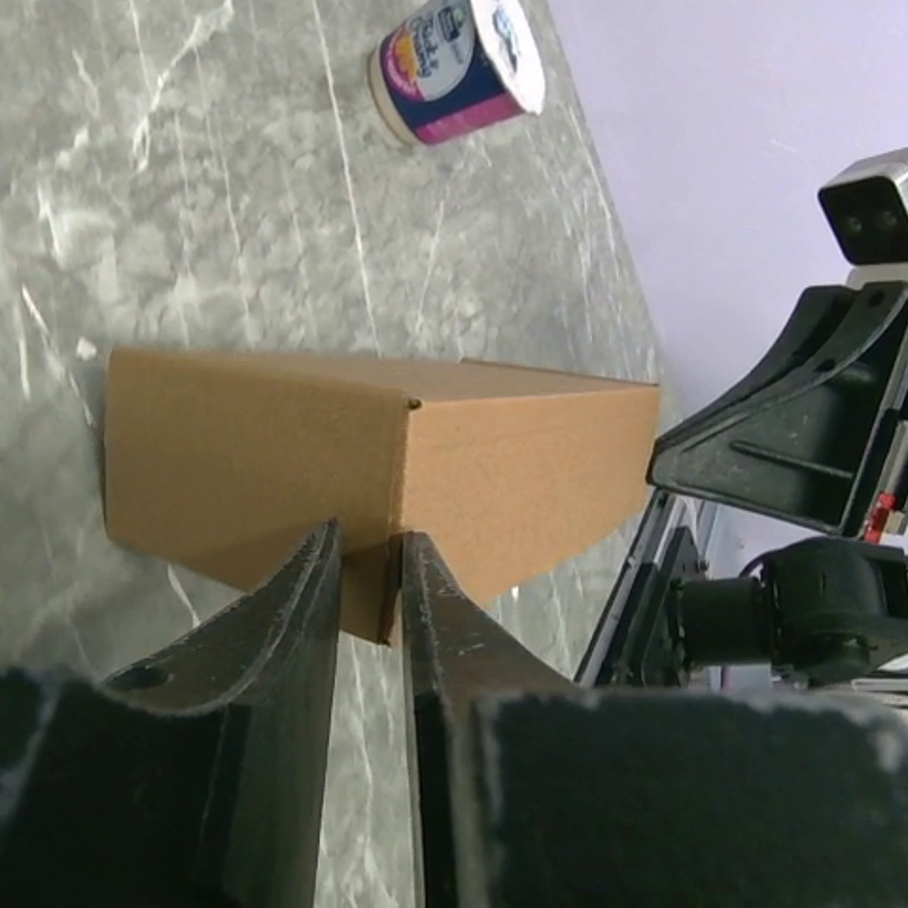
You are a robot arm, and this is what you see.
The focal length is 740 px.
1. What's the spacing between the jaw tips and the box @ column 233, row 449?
4 cm.
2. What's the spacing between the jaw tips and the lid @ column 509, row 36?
30 cm.
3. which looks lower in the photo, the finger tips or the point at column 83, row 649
The point at column 83, row 649.
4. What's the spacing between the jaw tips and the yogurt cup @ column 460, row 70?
26 cm.
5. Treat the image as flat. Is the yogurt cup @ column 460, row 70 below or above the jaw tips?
Above.
